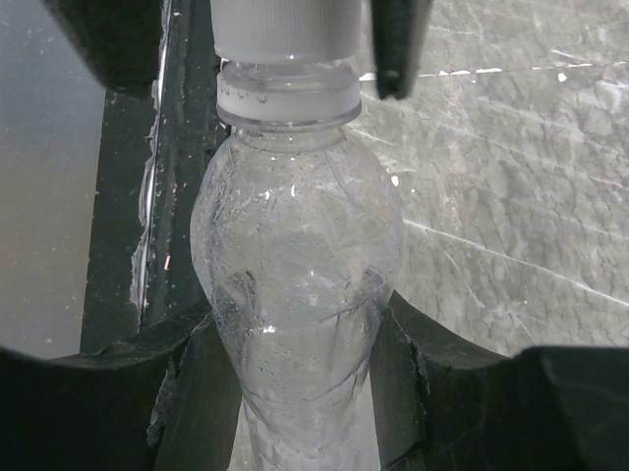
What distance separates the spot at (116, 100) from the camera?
about 13.3 inches
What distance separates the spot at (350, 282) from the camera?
about 3.5 inches
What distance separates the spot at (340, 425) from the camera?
about 4.5 inches
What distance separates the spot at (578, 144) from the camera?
about 10.7 inches
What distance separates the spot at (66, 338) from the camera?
about 12.3 inches
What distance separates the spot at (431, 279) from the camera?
about 10.8 inches
